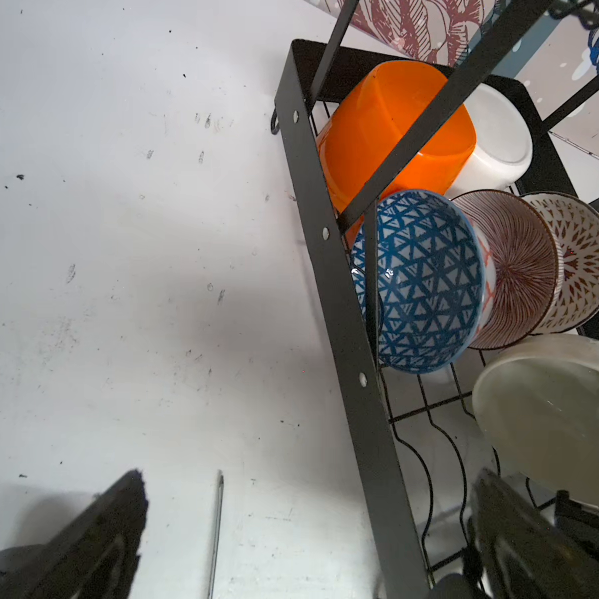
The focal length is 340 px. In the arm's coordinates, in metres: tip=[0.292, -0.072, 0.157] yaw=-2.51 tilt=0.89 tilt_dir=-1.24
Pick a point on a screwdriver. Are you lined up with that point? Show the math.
Screwdriver: pixel (216, 539)
Spot straight below the gripper: (226, 456)
Error right in the picture: about -0.003 m
Error up in the picture: about -0.043 m
Picture right, in the arm's axes = (cos(yaw), sin(yaw)) = (cos(-2.51), sin(-2.51)) = (-0.807, -0.590)
Picture up, in the arm's axes = (-sin(yaw), cos(yaw)) = (0.590, -0.807)
Move = error right * picture right + error up * picture up = -0.003 * (-0.807, -0.590) + (-0.043) * (0.590, -0.807) = (-0.023, 0.036) m
Target = tip + move = (0.292, -0.072) + (-0.023, 0.036) = (0.269, -0.036) m
Length of the move = sqrt((-0.023)^2 + 0.036^2) = 0.043 m
Lined up (within 0.02 m)? 0.043 >= 0.02, so no
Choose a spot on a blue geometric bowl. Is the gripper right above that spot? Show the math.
Blue geometric bowl: pixel (420, 280)
Spot straight below the gripper: (226, 456)
Error right in the picture: about 0.114 m
Error up in the picture: about 0.107 m
Picture right, in the arm's axes = (cos(yaw), sin(yaw)) = (cos(-2.51), sin(-2.51)) = (-0.807, -0.590)
Picture up, in the arm's axes = (-sin(yaw), cos(yaw)) = (0.590, -0.807)
Move = error right * picture right + error up * picture up = 0.114 * (-0.807, -0.590) + 0.107 * (0.590, -0.807) = (-0.029, -0.154) m
Target = tip + move = (0.292, -0.072) + (-0.029, -0.154) = (0.263, -0.226) m
Length of the move = sqrt((-0.029)^2 + (-0.154)^2) = 0.157 m
Lined up (within 0.02 m)? 0.157 >= 0.02, so no
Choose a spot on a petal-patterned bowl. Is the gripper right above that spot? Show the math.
Petal-patterned bowl: pixel (581, 260)
Spot straight below the gripper: (226, 456)
Error right in the picture: about 0.257 m
Error up in the picture: about 0.134 m
Picture right, in the arm's axes = (cos(yaw), sin(yaw)) = (cos(-2.51), sin(-2.51)) = (-0.807, -0.590)
Picture up, in the arm's axes = (-sin(yaw), cos(yaw)) = (0.590, -0.807)
Move = error right * picture right + error up * picture up = 0.257 * (-0.807, -0.590) + 0.134 * (0.590, -0.807) = (-0.128, -0.260) m
Target = tip + move = (0.292, -0.072) + (-0.128, -0.260) = (0.164, -0.332) m
Length of the move = sqrt((-0.128)^2 + (-0.260)^2) = 0.290 m
Lined up (within 0.02 m)? 0.290 >= 0.02, so no
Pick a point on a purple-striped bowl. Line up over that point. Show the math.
Purple-striped bowl: pixel (514, 270)
Spot straight below the gripper: (226, 456)
Error right in the picture: about 0.201 m
Error up in the picture: about 0.124 m
Picture right, in the arm's axes = (cos(yaw), sin(yaw)) = (cos(-2.51), sin(-2.51)) = (-0.807, -0.590)
Picture up, in the arm's axes = (-sin(yaw), cos(yaw)) = (0.590, -0.807)
Move = error right * picture right + error up * picture up = 0.201 * (-0.807, -0.590) + 0.124 * (0.590, -0.807) = (-0.089, -0.219) m
Target = tip + move = (0.292, -0.072) + (-0.089, -0.219) = (0.203, -0.291) m
Length of the move = sqrt((-0.089)^2 + (-0.219)^2) = 0.236 m
Already lined up (within 0.02 m)? 0.236 >= 0.02, so no
